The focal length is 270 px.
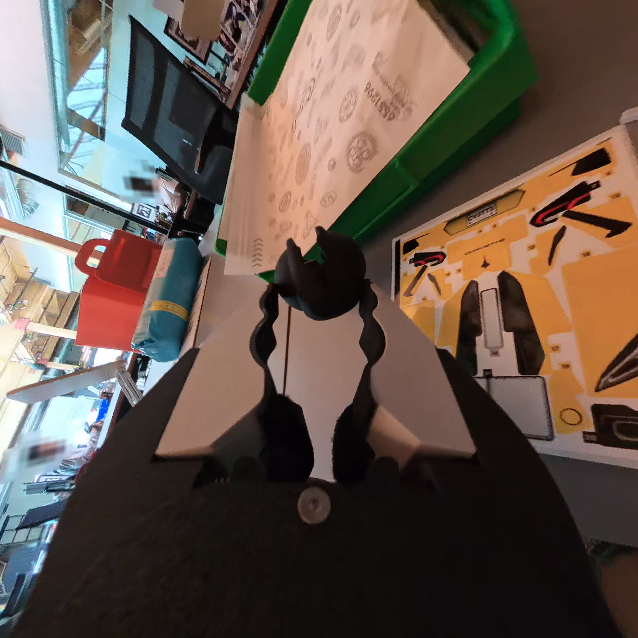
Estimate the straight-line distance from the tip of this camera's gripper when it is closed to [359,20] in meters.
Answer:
0.158

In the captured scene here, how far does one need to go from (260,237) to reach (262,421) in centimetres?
20.0

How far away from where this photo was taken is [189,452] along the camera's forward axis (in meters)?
0.062

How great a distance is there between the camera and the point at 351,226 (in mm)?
191

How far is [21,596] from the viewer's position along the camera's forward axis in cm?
226.4

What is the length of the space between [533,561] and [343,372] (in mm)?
162

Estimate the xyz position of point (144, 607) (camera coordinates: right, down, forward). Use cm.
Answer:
(-2.5, 4.2, 3.9)

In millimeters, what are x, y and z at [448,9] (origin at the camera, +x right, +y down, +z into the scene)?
(68, -162, 140)

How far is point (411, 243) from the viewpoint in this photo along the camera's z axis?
0.625 feet

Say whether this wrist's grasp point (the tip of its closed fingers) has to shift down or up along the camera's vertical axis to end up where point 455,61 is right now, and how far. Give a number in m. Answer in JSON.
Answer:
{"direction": "up", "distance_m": 0.104}

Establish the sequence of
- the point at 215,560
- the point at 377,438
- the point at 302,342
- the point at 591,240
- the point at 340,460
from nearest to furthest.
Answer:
1. the point at 215,560
2. the point at 377,438
3. the point at 591,240
4. the point at 340,460
5. the point at 302,342

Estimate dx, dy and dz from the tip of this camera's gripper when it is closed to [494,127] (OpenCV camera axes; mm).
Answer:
(101, -96, 2)

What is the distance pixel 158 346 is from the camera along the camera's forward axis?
70.7 cm

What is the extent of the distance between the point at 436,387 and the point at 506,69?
5.69 inches

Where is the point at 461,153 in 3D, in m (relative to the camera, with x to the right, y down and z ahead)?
(0.088, -0.103, 0.166)

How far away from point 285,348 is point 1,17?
528.8 cm

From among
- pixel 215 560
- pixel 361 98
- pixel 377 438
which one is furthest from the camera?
pixel 361 98

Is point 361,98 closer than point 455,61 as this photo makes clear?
No

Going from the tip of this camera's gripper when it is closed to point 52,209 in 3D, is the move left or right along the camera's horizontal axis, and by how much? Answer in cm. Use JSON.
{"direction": "left", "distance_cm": 488.0}

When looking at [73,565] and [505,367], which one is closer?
[73,565]

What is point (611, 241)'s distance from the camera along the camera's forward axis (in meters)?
0.107

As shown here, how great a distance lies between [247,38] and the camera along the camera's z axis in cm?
151.3

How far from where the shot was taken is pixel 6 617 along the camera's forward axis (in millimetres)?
2029

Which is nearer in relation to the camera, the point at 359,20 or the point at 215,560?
the point at 215,560

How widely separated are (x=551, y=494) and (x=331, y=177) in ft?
0.580

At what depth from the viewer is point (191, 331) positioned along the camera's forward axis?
71.4 centimetres

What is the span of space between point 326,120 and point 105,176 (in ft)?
20.250
